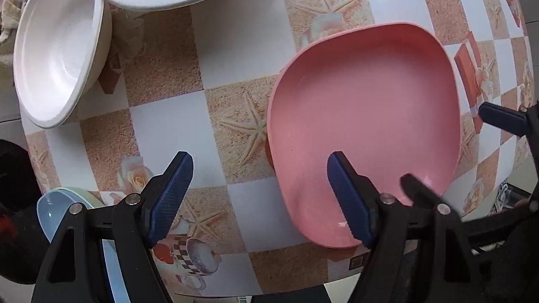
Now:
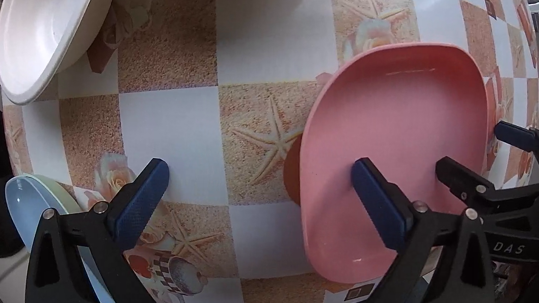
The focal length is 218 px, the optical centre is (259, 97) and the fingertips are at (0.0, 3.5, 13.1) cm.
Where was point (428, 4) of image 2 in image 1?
out of view
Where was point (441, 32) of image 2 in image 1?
[398, 10]
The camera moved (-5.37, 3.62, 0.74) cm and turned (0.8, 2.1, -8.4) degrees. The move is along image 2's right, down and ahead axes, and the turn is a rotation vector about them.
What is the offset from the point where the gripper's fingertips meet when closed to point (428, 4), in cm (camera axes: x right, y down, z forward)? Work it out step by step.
Match in image 1: out of view, so can't triangulate
Depth ≈ 13.6 cm
Right of the camera ≈ 14.9 cm
Down from the camera ≈ -8.2 cm
From the fingertips = (right, down, depth) - fingertips = (14.9, -8.2, 13.6) - (0.0, 3.5, 13.1) = (14.9, -11.7, 0.5) cm
Between the fingers? no
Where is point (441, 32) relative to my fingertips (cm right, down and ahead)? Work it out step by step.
Match in image 1: (398, 10)
Lens distortion: too large to triangulate
Depth ≈ 13.7 cm
Right of the camera ≈ 16.2 cm
Down from the camera ≈ -5.8 cm
From the fingertips = (right, down, depth) - fingertips = (16.2, -5.8, 13.7) - (0.0, 3.5, 13.1) = (16.2, -9.3, 0.6) cm
Between the fingers? no
